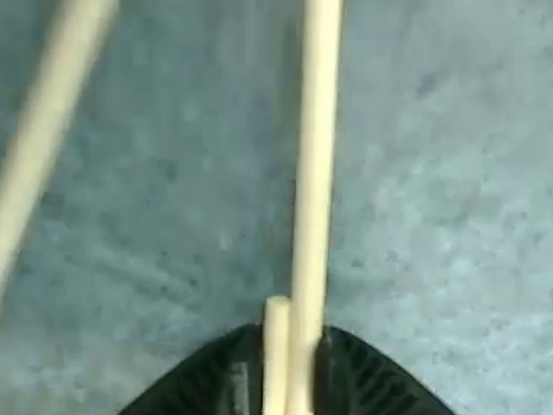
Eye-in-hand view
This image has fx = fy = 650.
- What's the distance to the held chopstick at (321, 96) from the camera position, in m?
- 0.130m
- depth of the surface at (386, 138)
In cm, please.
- 13.6cm
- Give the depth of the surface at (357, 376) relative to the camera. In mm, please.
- 111mm
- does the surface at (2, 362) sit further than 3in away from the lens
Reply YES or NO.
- YES
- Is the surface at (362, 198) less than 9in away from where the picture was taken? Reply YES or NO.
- YES
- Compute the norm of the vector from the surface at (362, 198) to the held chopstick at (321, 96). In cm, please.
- 2.3cm
